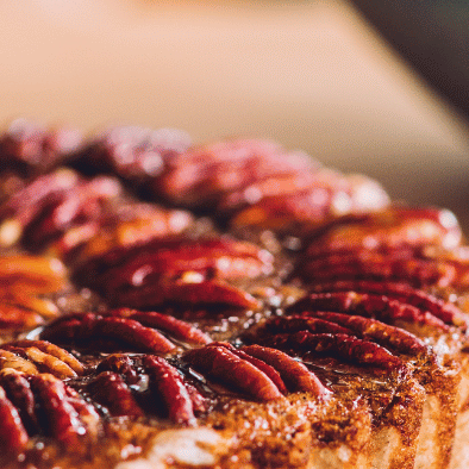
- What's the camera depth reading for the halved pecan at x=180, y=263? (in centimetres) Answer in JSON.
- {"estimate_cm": 49.7}
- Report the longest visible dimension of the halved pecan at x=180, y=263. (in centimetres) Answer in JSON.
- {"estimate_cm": 3.6}
